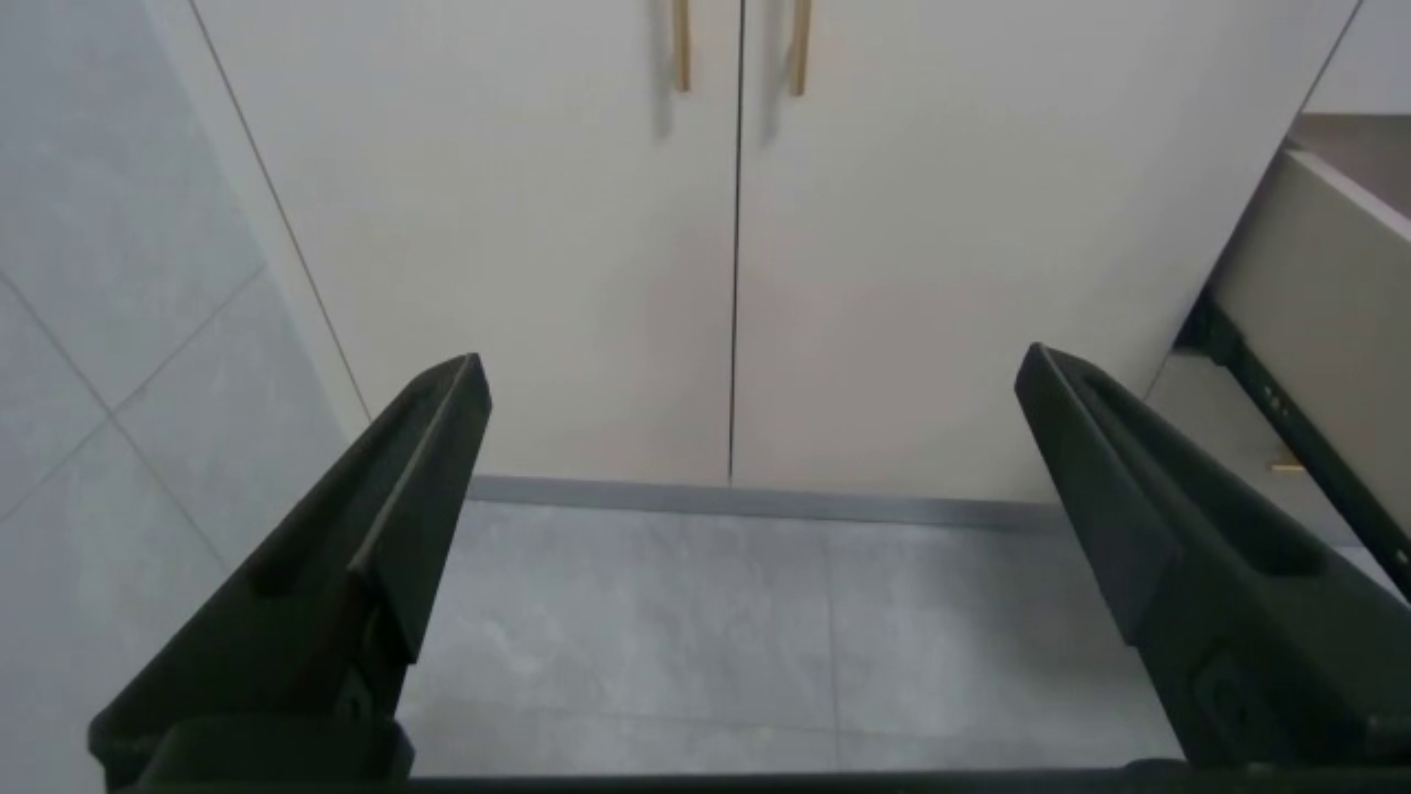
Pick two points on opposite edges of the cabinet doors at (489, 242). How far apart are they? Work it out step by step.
Real size: about 38.3 cm
Endpoints: (298, 242), (730, 242)
Apparent size = 730 - 298 = 432 px
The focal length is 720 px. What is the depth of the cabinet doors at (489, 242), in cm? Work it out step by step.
Distance from the camera = focal length * real size / apparent size = 720 * 38.3 / 432 = 63.8 cm
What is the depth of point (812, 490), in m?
0.856
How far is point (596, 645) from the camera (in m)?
0.844
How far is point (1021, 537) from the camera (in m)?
0.924
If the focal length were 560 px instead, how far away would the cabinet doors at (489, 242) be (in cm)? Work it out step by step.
Distance from the camera = focal length * real size / apparent size = 560 * 38.3 / 432 = 49.6 cm
